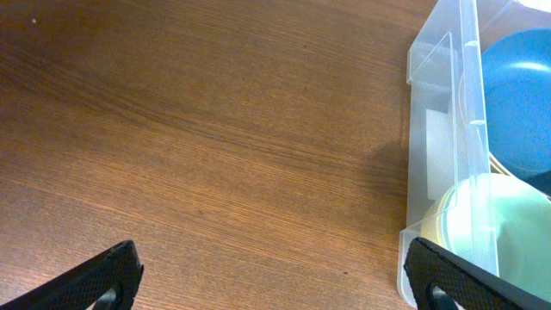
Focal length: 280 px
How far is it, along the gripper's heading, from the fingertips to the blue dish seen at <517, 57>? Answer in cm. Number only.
28.9
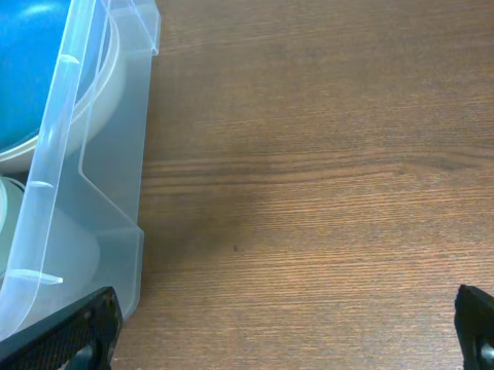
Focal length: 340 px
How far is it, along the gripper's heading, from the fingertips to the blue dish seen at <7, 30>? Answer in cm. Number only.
30.2
